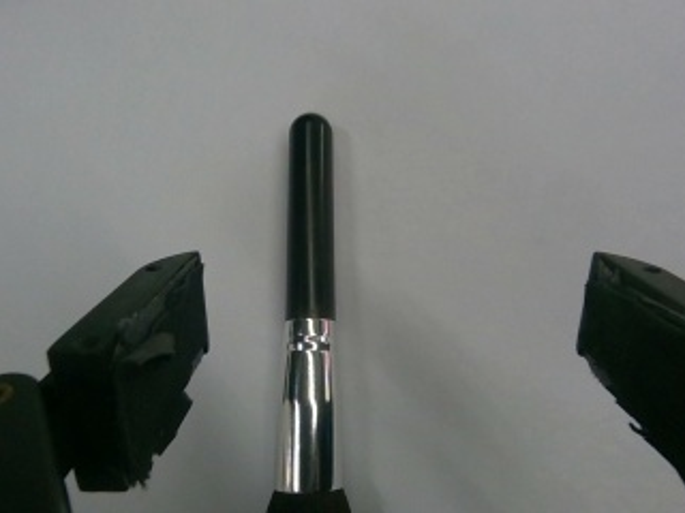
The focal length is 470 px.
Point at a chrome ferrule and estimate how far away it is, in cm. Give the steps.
Position in the image: (309, 441)
Edge pixels: (281, 406), (335, 406)
Span in the image = 335 - 281 = 54 px
True span: about 1.7 cm
Depth = focal length * true span / span in the image = 470 * 1.7 / 54 = 14.8 cm
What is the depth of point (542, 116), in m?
0.191
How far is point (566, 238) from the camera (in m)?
0.176
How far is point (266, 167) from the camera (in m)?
0.183
